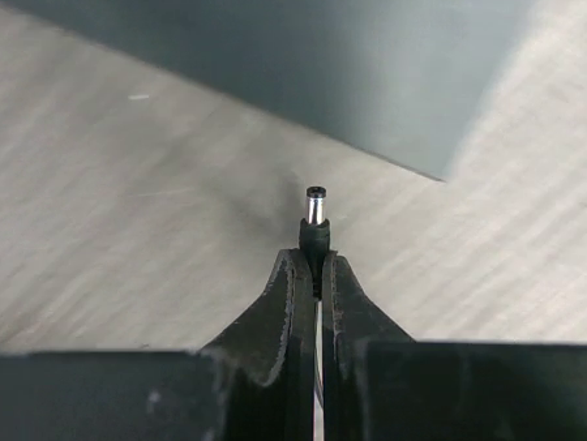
If I'm looking through this camera, how far away is the point at (124, 0)? A rough figure will do.
Answer:
~131 millimeters
How far would I have to move to get from the point at (543, 197) to the point at (124, 0) in a straight line? A rough figure will do.
Answer:
~133 millimeters
Give me the range from the camera to the point at (294, 291). A rough figure will do.
Answer:
~107 millimeters
Find the depth of the point at (291, 108). A rough figure will do.
Answer:
~143 millimeters
The point at (351, 59) to the point at (291, 108), how far? A rough figure will do.
Answer:
~21 millimeters
camera to the point at (564, 1) longer than camera to the point at (543, 197)?
Answer:
no
the depth at the point at (462, 46)? A rough figure will do.
Answer:
~137 millimeters
